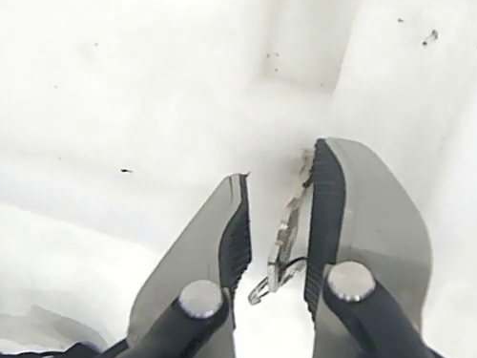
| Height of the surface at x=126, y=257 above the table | 0 cm |
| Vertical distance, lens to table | 15 cm |
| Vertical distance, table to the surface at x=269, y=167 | 3 cm |
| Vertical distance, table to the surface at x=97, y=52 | 3 cm |
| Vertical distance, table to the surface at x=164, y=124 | 3 cm |
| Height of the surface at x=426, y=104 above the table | 4 cm |
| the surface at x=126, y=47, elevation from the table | 3 cm |
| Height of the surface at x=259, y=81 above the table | 3 cm |
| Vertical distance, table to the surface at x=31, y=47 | 3 cm |
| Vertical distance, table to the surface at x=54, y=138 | 4 cm |
